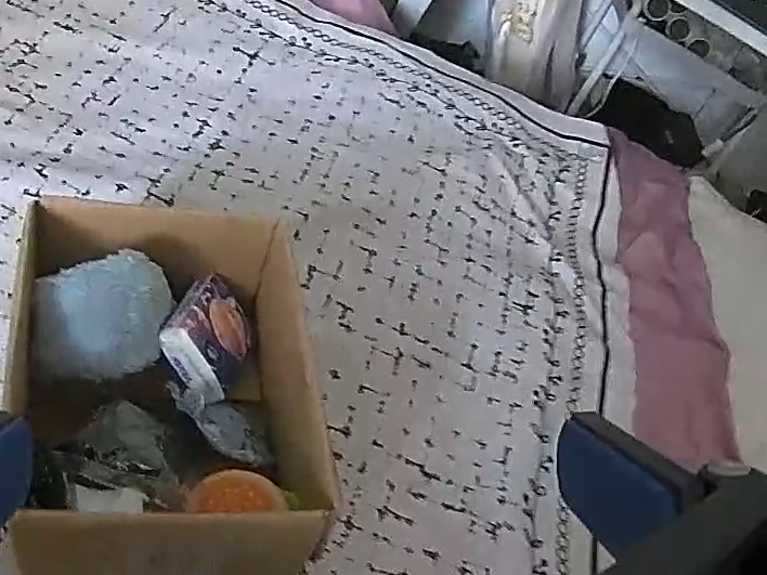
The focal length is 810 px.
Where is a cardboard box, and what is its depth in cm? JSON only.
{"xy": [296, 361], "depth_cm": 44.0}
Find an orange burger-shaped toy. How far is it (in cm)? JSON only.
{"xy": [238, 493], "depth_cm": 41.0}
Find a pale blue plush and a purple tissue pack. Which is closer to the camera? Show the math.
Pale blue plush: at (101, 317), depth ≈ 42.1 cm
Purple tissue pack: at (211, 336), depth ≈ 46.9 cm
Compare the depths: 42.1 < 46.9
Answer: pale blue plush
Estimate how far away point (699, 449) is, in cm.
58.2
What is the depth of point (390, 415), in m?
0.539
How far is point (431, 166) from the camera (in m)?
0.765
